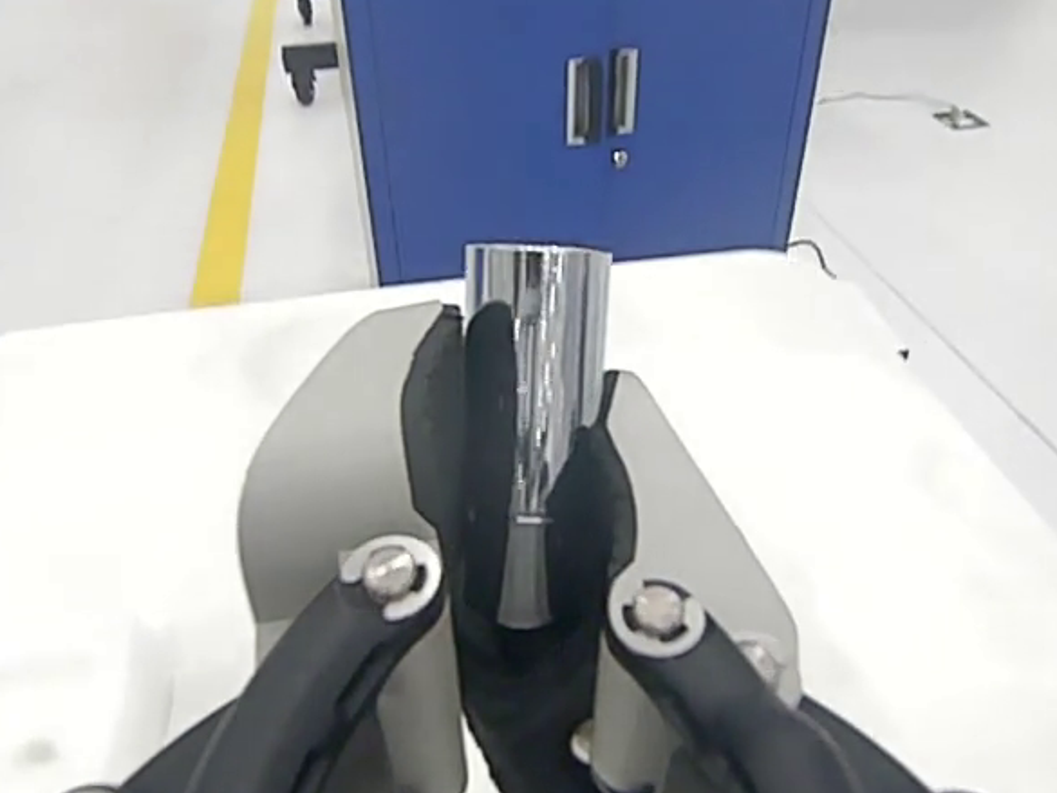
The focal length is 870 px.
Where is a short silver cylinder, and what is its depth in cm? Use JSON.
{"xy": [532, 291], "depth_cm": 11.3}
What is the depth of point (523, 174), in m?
1.148
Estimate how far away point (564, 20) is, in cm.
104.3
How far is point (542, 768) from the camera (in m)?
0.109
